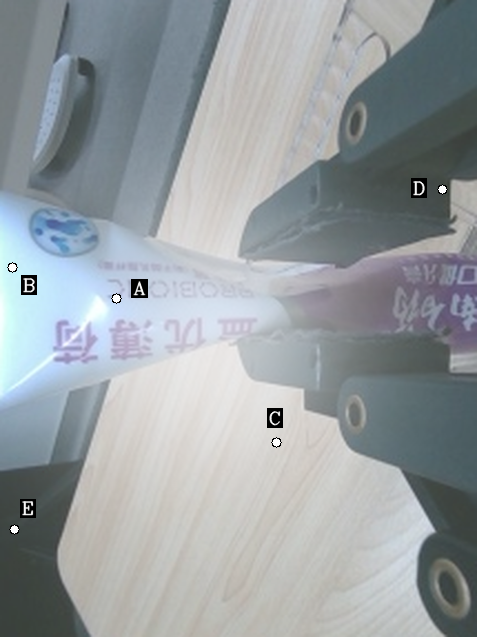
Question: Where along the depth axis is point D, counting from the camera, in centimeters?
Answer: The depth is 7.9 cm.

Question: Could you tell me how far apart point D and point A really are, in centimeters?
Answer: Straight line: 5.5 cm.

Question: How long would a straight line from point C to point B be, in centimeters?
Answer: About 22.6 cm apart.

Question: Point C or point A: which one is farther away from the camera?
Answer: Point C, by depth.

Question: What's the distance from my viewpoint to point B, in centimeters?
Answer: Maybe 6.8 cm.

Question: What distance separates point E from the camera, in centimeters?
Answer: 119.3 cm or so.

